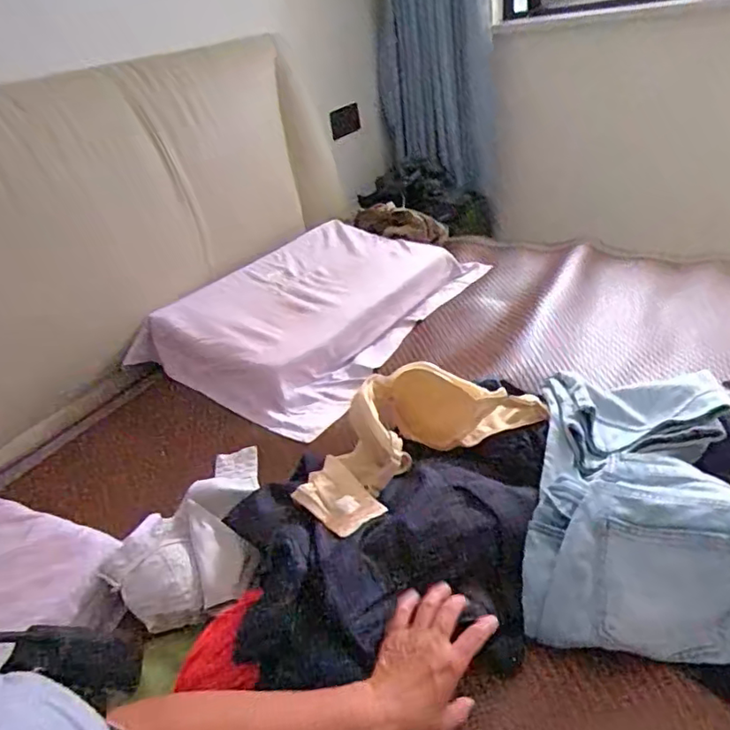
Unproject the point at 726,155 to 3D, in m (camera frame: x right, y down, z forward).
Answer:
(1.229, -0.710, 1.963)

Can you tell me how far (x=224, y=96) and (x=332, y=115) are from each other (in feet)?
3.250

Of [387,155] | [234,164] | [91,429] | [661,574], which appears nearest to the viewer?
[661,574]

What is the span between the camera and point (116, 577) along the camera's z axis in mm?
675

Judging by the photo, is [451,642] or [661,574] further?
[661,574]

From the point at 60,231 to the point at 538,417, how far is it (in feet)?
3.806

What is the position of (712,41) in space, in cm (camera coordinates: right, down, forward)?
(101.3, -94.4, 168.4)

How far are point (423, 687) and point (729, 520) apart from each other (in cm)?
34.2

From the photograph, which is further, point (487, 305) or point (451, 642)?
point (487, 305)

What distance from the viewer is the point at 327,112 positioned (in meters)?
2.179

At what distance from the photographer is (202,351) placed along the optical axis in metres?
1.142

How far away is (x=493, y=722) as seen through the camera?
53.9cm

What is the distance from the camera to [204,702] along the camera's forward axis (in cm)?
40.1

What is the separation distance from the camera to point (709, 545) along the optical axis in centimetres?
56.4

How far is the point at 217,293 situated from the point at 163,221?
1.159 feet

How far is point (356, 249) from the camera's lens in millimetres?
1403

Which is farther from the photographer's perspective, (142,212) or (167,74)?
(142,212)

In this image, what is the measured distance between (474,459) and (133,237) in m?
1.119

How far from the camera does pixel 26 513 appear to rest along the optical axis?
771 mm

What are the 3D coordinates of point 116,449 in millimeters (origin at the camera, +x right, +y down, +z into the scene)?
(-431, 146, 1002)

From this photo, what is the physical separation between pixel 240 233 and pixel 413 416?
0.895 m

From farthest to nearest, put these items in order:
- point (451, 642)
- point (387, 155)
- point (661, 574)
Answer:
point (387, 155), point (661, 574), point (451, 642)

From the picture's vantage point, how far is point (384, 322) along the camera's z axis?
1.193m
